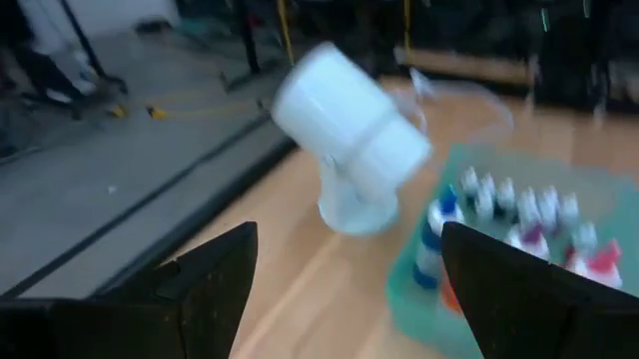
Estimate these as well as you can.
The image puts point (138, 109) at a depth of 2.6 m.
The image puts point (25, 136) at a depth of 2.4 m.
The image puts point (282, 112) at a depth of 0.3 m.
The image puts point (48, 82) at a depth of 2.5 m.
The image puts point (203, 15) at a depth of 3.6 m.
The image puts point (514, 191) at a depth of 0.4 m.
